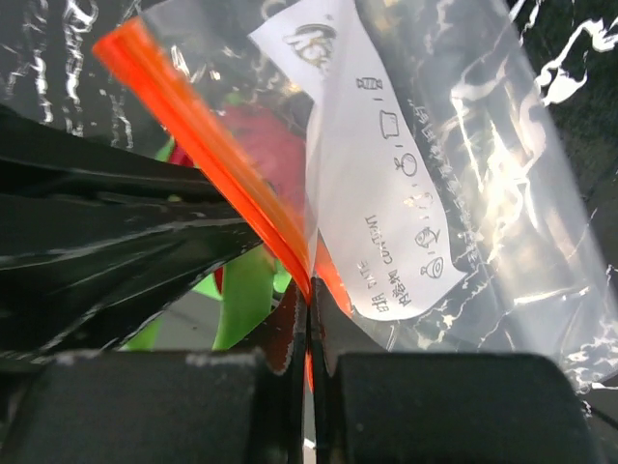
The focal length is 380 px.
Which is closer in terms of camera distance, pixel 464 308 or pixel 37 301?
pixel 37 301

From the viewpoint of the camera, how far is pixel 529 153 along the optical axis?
225mm

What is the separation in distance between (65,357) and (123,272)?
3.12 inches

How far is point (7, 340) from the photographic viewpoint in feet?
0.31

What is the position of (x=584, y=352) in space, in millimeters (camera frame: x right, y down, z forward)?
(189, 81, 260)

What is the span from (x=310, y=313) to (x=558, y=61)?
0.20 meters

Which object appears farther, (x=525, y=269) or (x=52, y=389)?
(x=525, y=269)

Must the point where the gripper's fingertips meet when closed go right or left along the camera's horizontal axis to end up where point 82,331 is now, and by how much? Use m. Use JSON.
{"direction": "left", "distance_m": 0.066}

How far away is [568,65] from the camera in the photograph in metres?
0.20

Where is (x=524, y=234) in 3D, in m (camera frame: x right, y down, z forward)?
(0.137, -0.001, 0.243)

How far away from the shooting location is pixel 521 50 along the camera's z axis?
207mm

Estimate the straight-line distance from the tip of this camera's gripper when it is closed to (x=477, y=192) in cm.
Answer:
15.0

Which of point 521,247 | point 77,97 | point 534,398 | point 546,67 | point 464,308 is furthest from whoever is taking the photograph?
point 77,97

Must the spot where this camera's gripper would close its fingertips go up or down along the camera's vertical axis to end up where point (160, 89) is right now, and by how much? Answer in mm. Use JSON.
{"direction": "up", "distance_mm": 57}

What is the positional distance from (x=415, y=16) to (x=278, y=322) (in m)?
0.20

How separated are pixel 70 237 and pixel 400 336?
0.863 ft

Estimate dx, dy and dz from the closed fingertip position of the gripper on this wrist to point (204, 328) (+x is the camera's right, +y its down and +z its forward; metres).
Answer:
(-0.102, 0.069, 0.212)

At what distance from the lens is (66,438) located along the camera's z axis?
0.097ft

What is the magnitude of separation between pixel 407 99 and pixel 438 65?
1.01 inches

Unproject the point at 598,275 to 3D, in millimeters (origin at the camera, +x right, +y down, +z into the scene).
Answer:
(182, 25, 238)

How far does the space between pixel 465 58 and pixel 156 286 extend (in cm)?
20.6

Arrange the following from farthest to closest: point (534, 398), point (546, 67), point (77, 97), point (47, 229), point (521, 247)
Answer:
point (77, 97)
point (521, 247)
point (546, 67)
point (47, 229)
point (534, 398)

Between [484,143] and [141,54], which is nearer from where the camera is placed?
[141,54]

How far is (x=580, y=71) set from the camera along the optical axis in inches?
7.96

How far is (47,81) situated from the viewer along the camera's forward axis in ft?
1.03

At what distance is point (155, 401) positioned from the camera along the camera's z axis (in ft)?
0.10

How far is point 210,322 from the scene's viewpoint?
356mm
